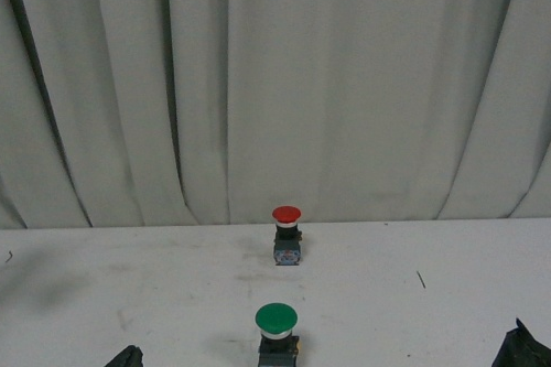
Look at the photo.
With equal real widths, which would appear wider in the image: the green button at (x=274, y=317) or the red button at (x=284, y=215)? Answer: The green button
If the image were displayed upside down on a monitor, which of the red button at (x=284, y=215) or the green button at (x=274, y=317) would a viewer see further up the screen? Answer: The green button
